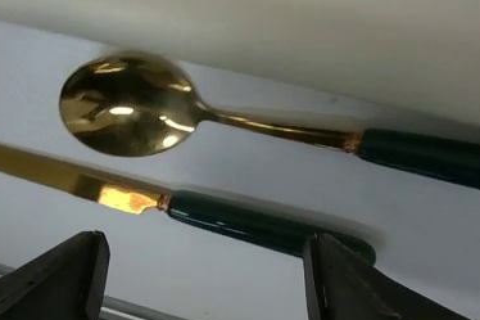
- the spoon at (340, 142) left or right of hand: right
- fingertips to the spoon at (340, 142) along approach axis (inches): 1.4
